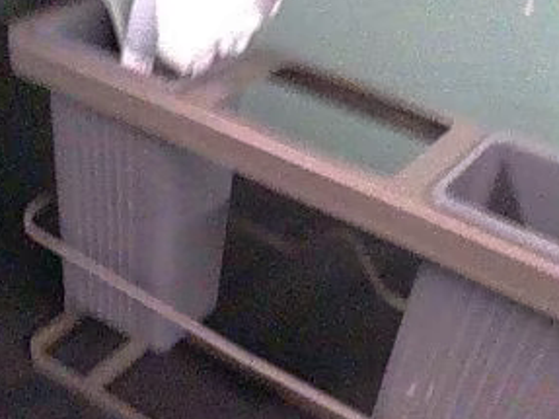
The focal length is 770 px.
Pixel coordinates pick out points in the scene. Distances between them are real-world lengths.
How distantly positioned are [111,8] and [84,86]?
0.137 ft

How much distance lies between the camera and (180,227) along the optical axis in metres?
0.29

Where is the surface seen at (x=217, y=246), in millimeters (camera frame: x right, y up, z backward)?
(-26, -16, -319)

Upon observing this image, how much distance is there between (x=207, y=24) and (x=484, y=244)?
10.3 cm

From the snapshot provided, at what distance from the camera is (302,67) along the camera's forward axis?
276 mm

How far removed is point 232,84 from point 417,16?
591 mm

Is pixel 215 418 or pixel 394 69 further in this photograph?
pixel 394 69

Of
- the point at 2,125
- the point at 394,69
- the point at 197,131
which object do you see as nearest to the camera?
the point at 197,131

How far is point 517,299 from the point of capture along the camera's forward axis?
202mm

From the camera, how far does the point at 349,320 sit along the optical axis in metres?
0.42

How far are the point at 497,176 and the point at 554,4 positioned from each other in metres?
0.54

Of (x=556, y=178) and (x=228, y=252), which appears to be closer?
(x=556, y=178)

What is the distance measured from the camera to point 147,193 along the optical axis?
0.28 meters

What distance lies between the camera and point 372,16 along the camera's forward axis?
0.83 m

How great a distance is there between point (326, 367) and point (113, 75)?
19.9 cm

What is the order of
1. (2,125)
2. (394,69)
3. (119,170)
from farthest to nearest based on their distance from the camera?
1. (394,69)
2. (2,125)
3. (119,170)

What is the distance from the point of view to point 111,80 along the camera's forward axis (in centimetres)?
24.9

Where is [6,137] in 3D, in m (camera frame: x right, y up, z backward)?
(-0.186, 0.049, -0.517)

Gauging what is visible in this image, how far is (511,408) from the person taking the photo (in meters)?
0.23

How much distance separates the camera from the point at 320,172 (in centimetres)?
22.0

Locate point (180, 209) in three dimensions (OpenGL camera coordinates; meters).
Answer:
(-0.037, 0.000, -0.281)

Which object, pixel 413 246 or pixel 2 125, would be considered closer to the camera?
pixel 413 246

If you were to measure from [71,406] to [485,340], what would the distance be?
199 millimetres
